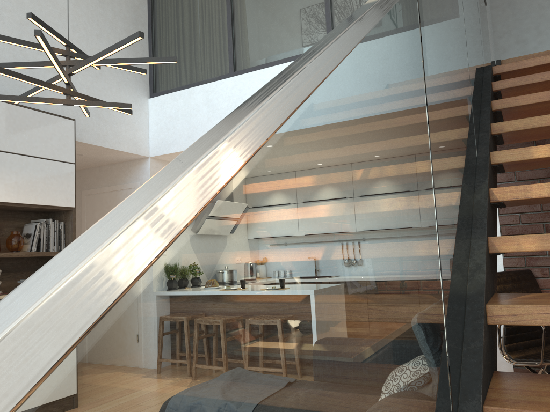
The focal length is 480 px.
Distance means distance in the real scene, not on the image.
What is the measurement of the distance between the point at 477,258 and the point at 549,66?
2.01m

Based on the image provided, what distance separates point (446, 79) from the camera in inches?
50.6

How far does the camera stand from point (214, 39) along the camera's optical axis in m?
5.27

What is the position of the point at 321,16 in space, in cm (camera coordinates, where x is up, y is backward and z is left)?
(186, -465, -46)

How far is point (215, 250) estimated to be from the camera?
28cm

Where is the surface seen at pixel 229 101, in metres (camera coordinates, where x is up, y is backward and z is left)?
(1.11, -5.06, 0.48)

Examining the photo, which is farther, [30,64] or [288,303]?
[30,64]

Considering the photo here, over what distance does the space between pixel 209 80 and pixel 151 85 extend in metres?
0.84

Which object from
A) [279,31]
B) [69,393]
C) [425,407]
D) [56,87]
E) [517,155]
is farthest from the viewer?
[279,31]

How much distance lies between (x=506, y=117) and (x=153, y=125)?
13.2 feet

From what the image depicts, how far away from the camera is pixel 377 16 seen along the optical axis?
65cm

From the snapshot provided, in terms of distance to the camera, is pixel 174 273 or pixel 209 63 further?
pixel 209 63

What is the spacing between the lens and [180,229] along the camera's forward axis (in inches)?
9.6

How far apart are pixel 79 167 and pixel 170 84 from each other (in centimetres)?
157

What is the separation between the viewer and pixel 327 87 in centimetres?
47

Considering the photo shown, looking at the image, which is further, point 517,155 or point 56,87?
point 56,87

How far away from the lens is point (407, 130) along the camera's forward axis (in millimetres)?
786

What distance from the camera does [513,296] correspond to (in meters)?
1.36

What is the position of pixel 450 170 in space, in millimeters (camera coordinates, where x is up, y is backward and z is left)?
(89, -1187, -437)

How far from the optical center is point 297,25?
15.7 ft

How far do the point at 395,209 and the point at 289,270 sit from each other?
34 cm

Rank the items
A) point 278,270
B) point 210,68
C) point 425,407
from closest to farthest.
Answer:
point 278,270, point 425,407, point 210,68

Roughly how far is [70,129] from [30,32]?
3.27 feet
